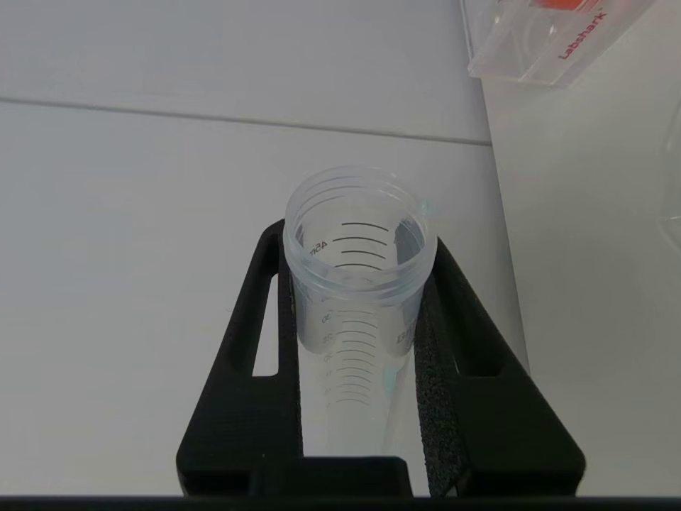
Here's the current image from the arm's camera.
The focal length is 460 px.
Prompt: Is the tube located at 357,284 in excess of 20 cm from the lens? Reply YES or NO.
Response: NO.

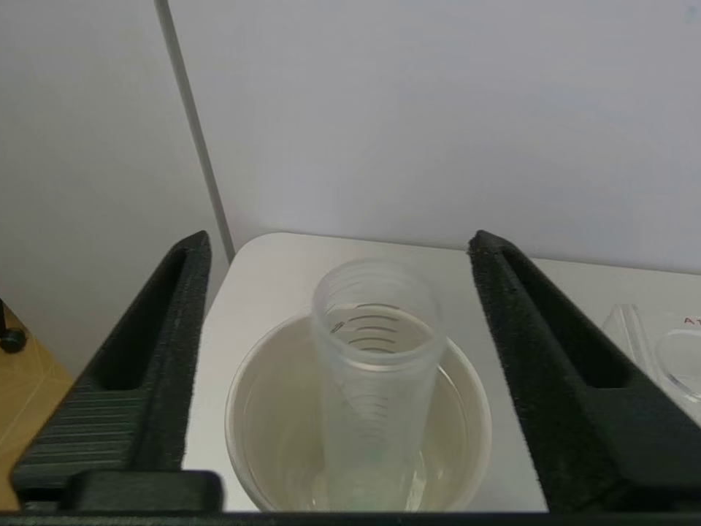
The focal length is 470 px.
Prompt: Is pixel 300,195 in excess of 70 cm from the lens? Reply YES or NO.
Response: NO.

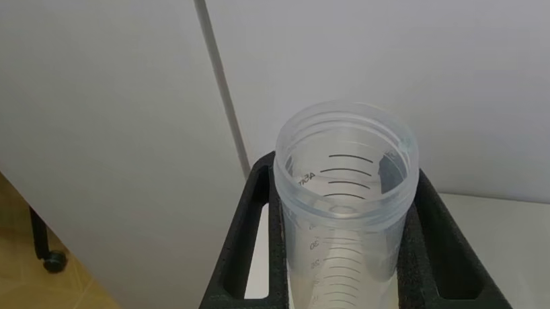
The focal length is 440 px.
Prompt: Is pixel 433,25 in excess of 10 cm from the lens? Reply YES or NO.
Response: YES.

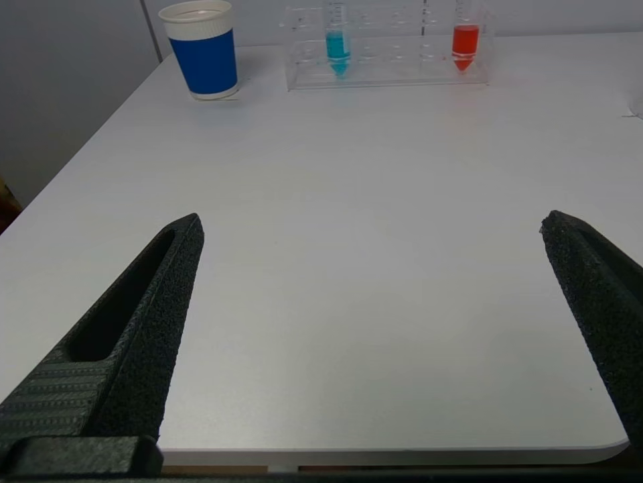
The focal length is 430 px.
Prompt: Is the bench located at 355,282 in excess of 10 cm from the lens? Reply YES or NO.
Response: YES.

